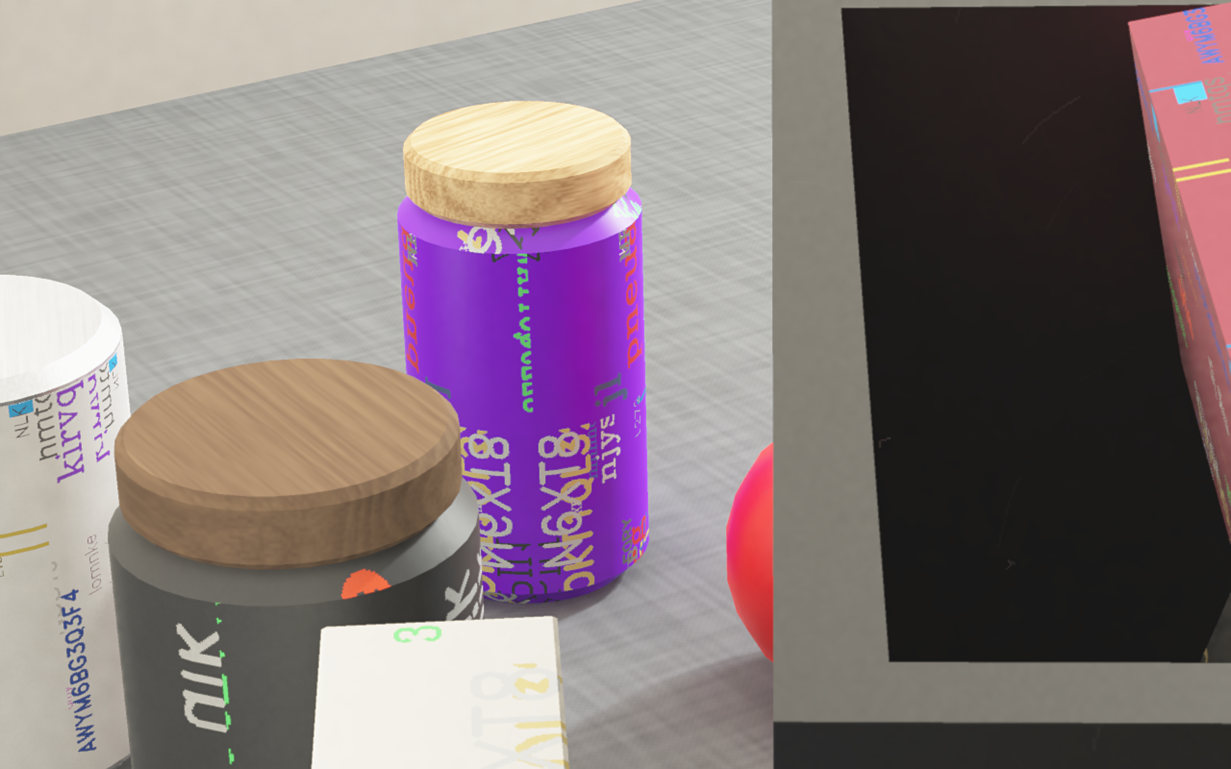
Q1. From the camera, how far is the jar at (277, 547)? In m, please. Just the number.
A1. 0.540

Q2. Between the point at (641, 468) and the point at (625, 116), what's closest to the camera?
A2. point at (641, 468)

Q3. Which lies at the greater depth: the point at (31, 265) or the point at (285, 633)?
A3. point at (31, 265)

